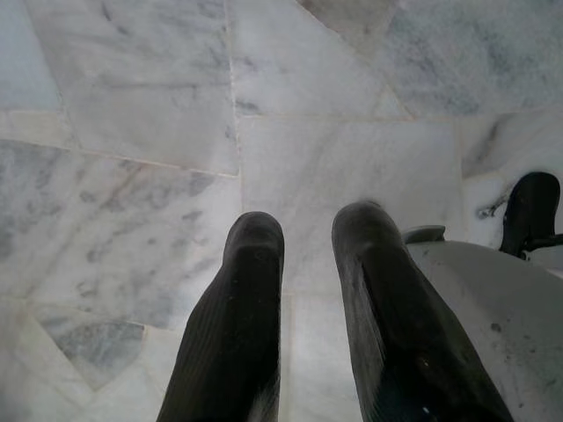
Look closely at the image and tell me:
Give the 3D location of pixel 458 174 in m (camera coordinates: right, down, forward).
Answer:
(0.292, -0.061, 0.600)

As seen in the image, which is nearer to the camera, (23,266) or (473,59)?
(473,59)

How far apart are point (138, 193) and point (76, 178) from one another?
0.409 ft

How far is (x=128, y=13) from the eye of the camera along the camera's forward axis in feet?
1.953

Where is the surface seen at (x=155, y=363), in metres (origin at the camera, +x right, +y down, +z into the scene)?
(-0.270, 0.317, 0.732)

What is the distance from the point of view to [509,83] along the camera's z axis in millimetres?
568

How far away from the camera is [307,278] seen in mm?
656

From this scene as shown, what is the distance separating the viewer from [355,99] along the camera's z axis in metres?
0.589

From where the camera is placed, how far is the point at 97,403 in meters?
0.770

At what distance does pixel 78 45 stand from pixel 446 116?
641 mm

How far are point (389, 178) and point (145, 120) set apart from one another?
0.438 metres

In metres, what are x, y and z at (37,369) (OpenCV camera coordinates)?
(-0.541, 0.346, 0.767)

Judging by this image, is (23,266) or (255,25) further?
(23,266)

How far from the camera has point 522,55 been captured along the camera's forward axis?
1.835 ft

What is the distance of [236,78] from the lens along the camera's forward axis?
0.596 m

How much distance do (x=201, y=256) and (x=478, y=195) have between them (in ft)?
1.646

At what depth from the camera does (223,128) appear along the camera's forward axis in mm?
615

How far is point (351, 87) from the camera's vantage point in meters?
0.585

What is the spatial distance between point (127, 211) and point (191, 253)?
0.143 meters

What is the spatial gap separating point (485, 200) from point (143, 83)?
620 mm
